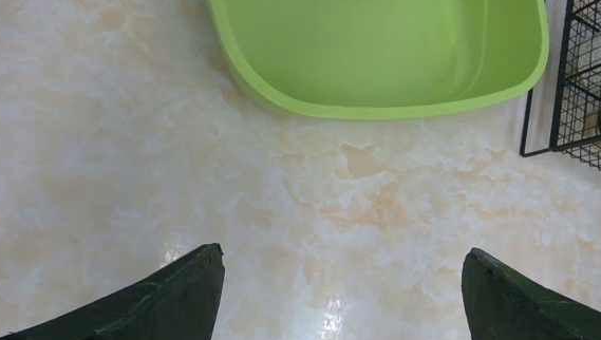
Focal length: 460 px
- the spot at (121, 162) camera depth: 12.6 in
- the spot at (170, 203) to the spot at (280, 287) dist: 4.0 in
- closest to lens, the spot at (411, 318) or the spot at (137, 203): the spot at (137, 203)
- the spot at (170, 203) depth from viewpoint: 12.9 in
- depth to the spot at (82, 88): 12.7 in
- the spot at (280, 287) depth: 13.4 in
